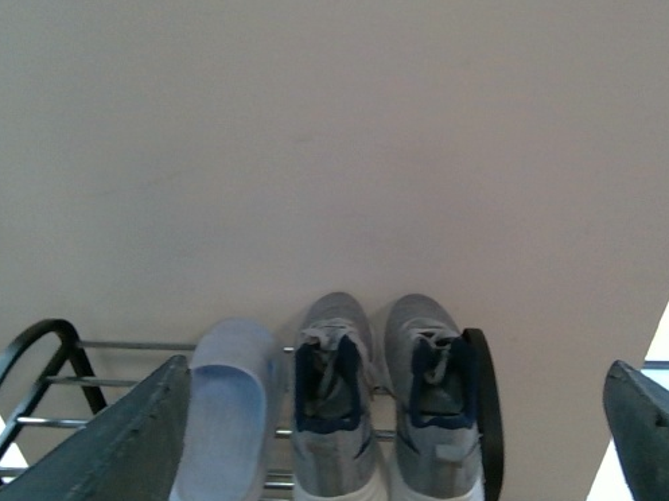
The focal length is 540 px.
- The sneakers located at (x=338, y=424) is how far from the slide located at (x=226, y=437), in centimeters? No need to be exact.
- Around 12 cm, point to point.
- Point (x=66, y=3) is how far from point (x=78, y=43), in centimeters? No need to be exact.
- Around 3 cm, point to point.
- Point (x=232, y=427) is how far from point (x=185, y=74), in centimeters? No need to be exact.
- Around 33 cm, point to point.
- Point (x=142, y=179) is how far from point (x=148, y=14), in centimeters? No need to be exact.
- Around 16 cm, point to point.
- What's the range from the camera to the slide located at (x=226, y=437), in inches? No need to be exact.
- The slide located at (x=226, y=437) sits about 20 in away.
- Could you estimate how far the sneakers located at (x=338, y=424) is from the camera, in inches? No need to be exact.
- 17 in, roughly.
